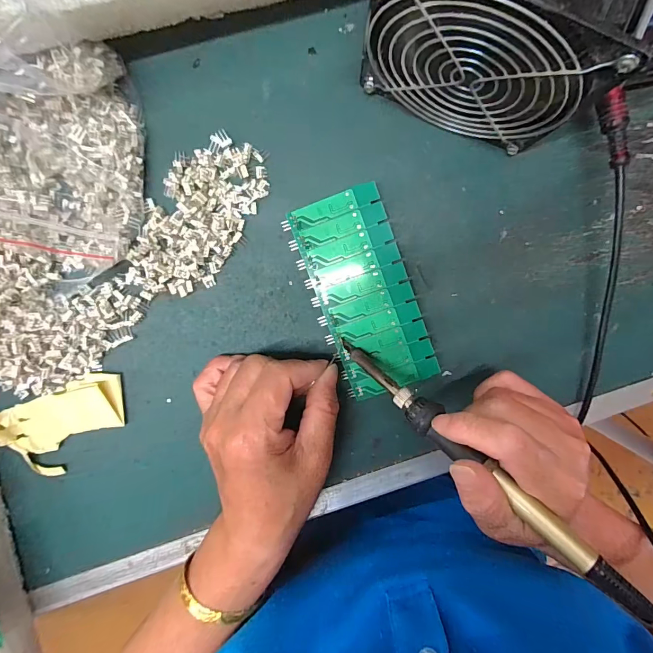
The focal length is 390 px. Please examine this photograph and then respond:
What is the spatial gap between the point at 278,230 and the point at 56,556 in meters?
0.285

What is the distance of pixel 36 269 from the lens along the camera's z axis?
271 mm

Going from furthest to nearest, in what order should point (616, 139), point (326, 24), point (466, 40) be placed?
point (326, 24)
point (616, 139)
point (466, 40)

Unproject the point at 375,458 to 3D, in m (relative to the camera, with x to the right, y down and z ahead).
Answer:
(0.038, 0.099, 0.291)

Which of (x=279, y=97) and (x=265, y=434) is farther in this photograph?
(x=279, y=97)

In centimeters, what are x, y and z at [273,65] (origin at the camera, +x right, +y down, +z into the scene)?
(-3.4, -17.2, 26.3)

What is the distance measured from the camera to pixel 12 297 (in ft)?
0.884

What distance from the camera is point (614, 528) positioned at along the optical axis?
250 mm

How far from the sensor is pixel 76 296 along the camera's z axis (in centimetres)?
27.3

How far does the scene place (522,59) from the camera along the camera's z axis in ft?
0.575

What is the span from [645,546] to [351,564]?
0.651 feet

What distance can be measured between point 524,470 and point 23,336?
1.021 ft

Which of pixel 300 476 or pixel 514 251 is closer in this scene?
pixel 300 476

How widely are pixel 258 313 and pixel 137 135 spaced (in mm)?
135

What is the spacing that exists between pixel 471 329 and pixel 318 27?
9.02 inches

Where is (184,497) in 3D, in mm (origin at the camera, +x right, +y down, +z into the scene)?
(-103, 126, 299)

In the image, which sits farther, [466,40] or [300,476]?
[300,476]

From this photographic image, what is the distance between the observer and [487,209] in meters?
0.269

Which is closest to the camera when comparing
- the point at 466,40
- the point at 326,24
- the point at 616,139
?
the point at 466,40

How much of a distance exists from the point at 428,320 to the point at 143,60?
256 mm

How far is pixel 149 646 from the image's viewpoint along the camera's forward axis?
0.255 meters

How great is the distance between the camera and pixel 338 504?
0.294 meters

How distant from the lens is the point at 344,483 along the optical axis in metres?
0.293
